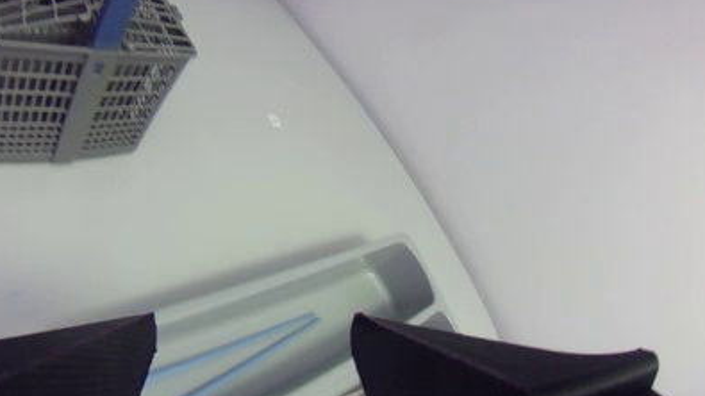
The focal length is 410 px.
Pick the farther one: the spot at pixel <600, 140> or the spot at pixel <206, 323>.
The spot at pixel <600, 140>
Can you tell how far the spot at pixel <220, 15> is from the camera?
59.0 centimeters
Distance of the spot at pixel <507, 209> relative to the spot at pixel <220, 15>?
56.0 centimeters
